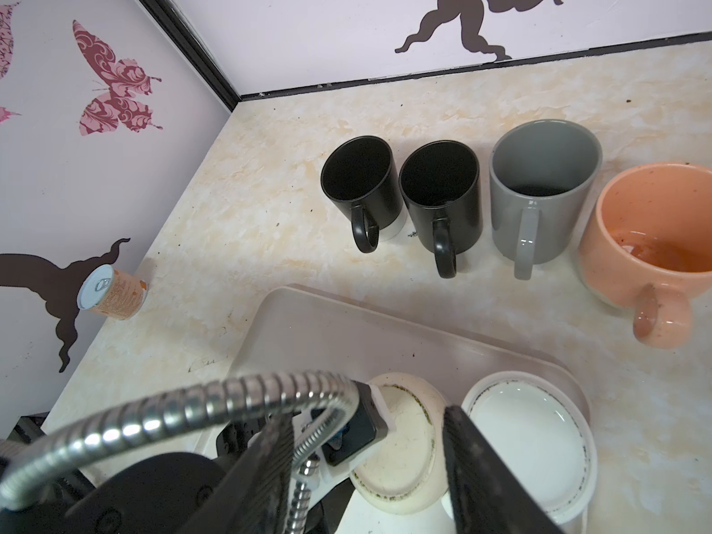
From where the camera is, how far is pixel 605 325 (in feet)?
0.88

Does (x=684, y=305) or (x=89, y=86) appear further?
(x=89, y=86)

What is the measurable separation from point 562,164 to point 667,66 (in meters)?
0.25

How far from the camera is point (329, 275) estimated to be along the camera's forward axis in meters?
0.41

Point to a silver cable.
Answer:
(159, 415)

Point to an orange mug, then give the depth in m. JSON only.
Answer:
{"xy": [672, 240], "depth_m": 0.257}

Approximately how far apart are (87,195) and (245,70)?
0.41 meters

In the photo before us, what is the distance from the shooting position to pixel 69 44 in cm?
51.7

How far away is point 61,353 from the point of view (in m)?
0.58

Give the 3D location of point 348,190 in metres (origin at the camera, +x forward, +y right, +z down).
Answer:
(0.380, -0.009, -0.092)

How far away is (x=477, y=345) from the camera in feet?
0.98

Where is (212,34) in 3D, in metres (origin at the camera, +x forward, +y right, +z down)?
(0.644, -0.312, -0.478)

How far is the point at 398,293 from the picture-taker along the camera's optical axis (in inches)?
14.31

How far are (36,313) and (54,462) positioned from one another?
68.5 centimetres

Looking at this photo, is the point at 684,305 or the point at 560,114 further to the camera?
the point at 560,114

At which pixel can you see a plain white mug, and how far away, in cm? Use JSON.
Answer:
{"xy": [530, 444], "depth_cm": 19.3}

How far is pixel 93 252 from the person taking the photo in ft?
1.96

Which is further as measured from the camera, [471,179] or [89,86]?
[89,86]

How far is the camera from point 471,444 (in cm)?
7.6

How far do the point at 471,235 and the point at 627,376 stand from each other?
6.92 inches
